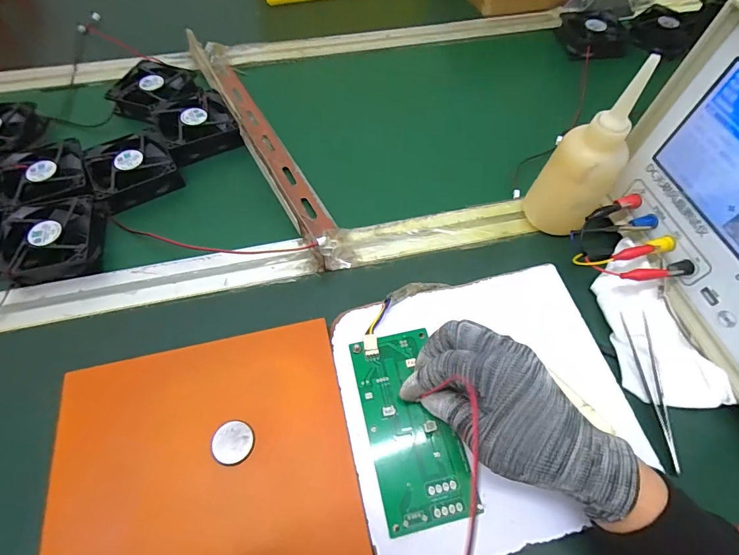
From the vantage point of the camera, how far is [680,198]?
1.071 feet

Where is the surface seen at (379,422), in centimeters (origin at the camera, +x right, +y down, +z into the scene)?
(0.7, 10.8, 29.3)

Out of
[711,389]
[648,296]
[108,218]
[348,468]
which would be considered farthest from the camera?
[108,218]

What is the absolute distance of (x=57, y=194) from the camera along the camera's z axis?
0.394 metres

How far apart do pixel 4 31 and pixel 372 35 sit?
0.563m

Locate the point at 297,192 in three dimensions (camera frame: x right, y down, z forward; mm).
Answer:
(-77, -91, 419)

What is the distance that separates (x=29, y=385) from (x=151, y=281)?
0.189 meters

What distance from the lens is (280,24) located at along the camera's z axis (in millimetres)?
626

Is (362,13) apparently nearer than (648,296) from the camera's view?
No

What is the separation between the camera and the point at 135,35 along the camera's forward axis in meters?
0.584

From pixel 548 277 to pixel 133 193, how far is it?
16.74 inches

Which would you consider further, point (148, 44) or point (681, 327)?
point (148, 44)

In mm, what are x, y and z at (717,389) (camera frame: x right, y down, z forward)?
(271, 87, 307)

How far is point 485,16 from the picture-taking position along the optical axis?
60.3 centimetres

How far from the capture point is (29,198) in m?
0.396

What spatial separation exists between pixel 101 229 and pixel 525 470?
41.9 cm

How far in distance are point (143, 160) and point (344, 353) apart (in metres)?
0.301

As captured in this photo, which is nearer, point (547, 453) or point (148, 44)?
point (547, 453)

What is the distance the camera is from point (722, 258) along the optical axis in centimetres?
30.3

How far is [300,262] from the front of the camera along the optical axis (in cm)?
37.9

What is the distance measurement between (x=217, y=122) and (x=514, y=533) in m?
0.479

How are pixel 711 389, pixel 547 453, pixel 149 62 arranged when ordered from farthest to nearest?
pixel 149 62
pixel 711 389
pixel 547 453

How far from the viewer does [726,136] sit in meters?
0.283
